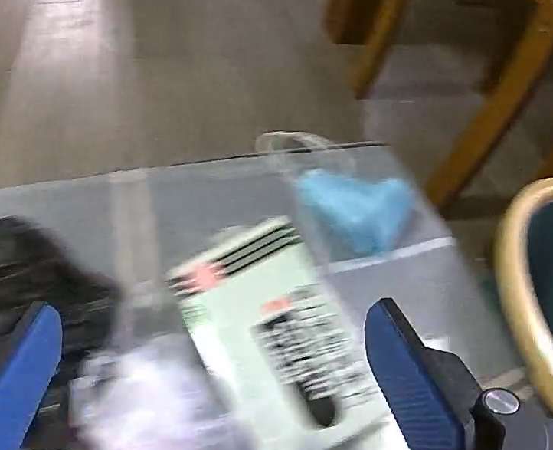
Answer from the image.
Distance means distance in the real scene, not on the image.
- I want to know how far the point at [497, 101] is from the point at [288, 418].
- The real-world distance between the point at [497, 101] and the point at [288, 418] is approximately 51.2 cm.
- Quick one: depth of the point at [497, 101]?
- Measured from the camera, the point at [497, 101] is 56.0 cm away.
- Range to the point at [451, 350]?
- From the lens, the point at [451, 350] is about 29.4 cm away.
